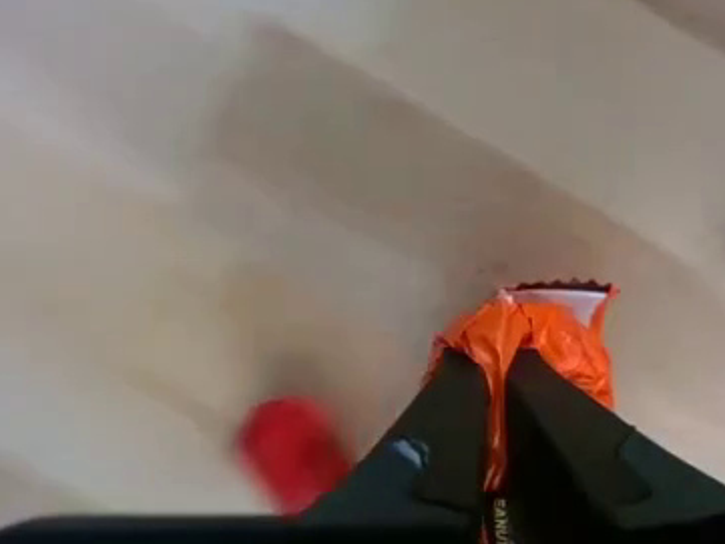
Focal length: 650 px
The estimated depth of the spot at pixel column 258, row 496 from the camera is 16.5 cm.
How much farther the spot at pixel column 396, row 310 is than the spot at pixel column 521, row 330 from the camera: 2.9 cm.
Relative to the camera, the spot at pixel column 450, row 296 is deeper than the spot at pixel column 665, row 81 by 2.7 cm.
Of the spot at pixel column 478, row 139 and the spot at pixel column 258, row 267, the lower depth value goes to the spot at pixel column 478, row 139.
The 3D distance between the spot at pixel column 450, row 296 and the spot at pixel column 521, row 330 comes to 2.6 cm.
